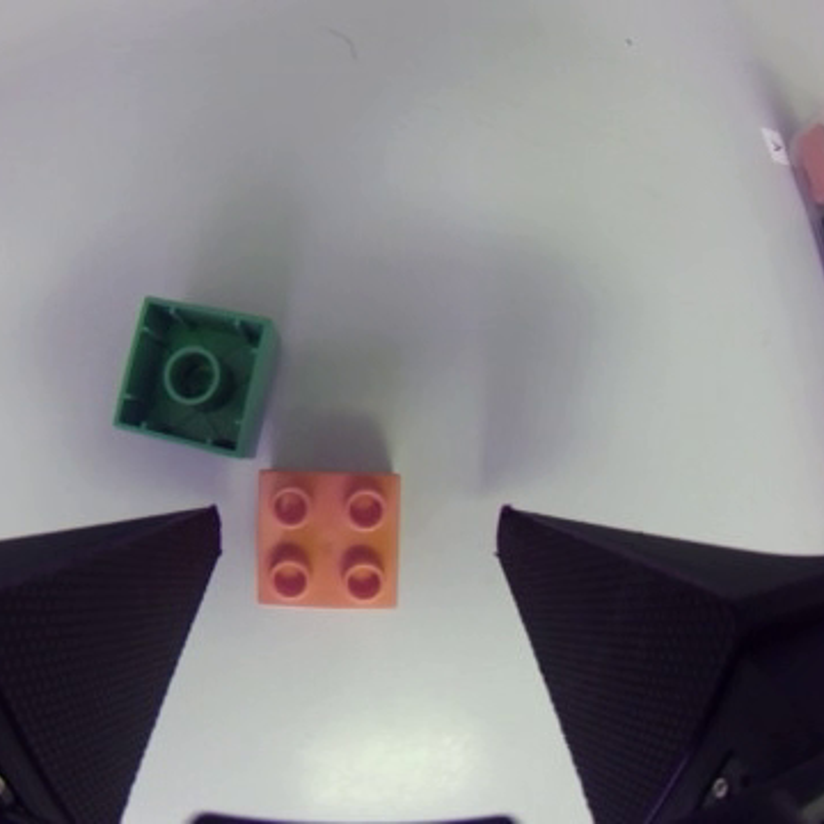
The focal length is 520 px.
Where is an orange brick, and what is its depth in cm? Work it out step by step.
Pixel: (330, 539)
Edges: (257, 539), (397, 539)
Apparent size = 397 - 257 = 140 px
Actual size: about 3.1 cm
Depth = focal length * actual size / apparent size = 520 * 3.1 / 140 = 11.5 cm
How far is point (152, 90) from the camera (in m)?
0.146
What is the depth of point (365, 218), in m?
0.142
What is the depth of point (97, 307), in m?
0.135
